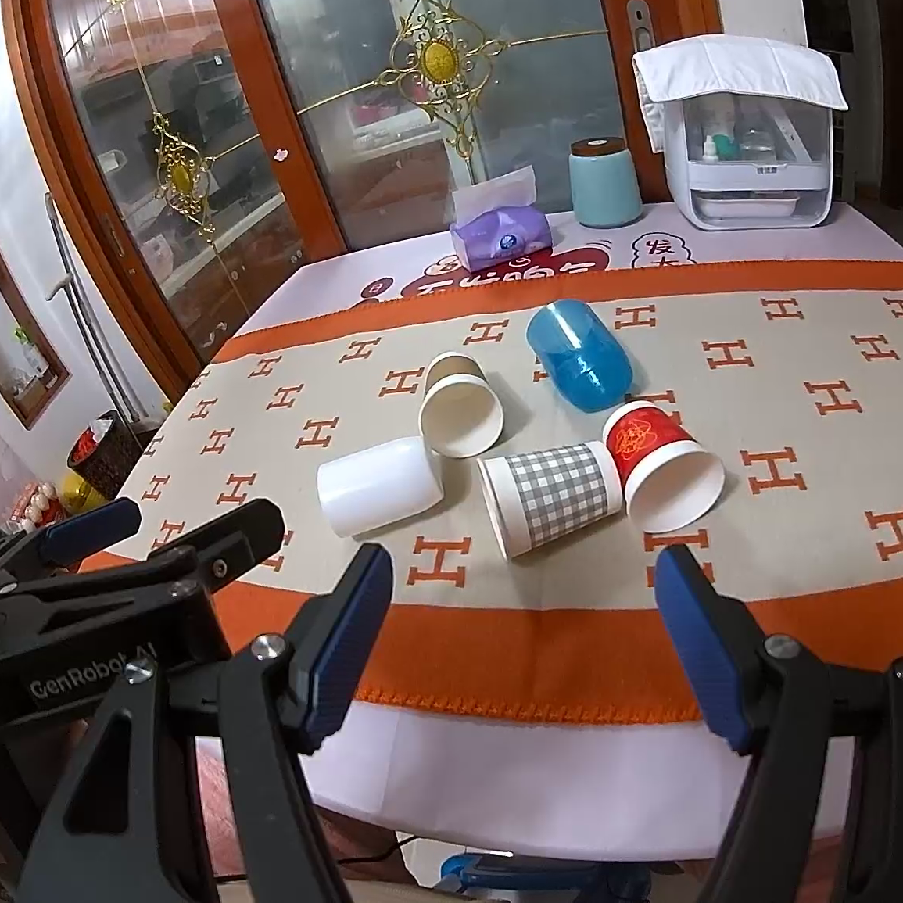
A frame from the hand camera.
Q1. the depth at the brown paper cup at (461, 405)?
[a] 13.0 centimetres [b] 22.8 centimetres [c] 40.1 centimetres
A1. c

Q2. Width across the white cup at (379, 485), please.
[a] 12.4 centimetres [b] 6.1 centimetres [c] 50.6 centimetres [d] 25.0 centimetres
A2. b

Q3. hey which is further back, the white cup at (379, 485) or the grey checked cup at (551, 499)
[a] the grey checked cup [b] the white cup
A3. b

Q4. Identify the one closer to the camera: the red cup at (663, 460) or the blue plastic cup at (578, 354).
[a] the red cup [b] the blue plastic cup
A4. a

